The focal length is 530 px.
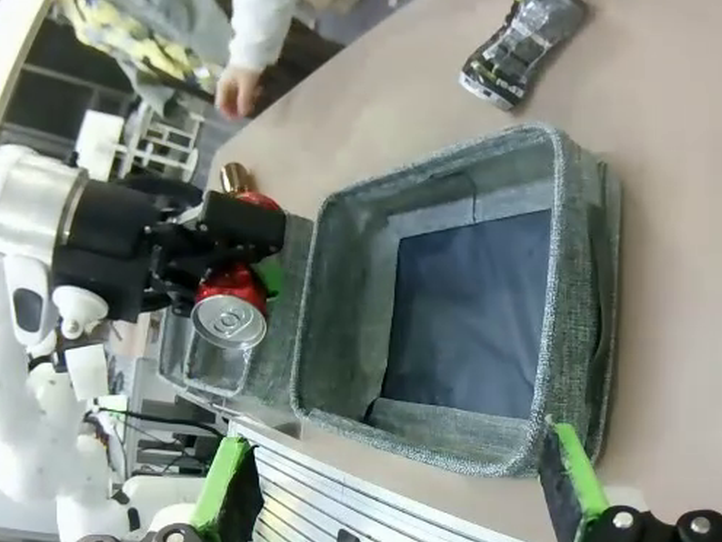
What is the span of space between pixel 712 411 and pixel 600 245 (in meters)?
0.131

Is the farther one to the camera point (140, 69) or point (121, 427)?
point (121, 427)

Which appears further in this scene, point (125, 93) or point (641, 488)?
point (125, 93)

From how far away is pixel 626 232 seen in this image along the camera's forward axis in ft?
1.094

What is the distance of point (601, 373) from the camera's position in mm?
315

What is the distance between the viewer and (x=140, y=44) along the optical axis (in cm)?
136.6

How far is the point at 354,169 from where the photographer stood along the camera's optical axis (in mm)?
674

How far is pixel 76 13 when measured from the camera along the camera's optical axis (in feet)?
4.288

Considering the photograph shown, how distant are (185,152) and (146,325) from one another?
10.620 feet

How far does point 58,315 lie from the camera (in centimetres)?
32.5

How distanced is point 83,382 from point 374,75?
0.546 metres

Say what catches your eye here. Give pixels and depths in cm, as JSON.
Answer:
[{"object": "red can", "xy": [230, 311], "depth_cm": 34.6}, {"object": "basket", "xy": [568, 308], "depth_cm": 28.4}]

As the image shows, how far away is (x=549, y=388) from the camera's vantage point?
0.887ft

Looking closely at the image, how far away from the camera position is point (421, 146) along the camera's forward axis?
0.561m

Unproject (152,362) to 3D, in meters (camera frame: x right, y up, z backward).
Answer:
(-0.986, -0.416, -2.325)

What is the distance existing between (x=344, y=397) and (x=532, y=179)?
0.911 feet

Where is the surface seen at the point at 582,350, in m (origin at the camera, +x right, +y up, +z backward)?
(0.135, -0.047, -0.299)

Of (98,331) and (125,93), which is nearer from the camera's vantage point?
(98,331)
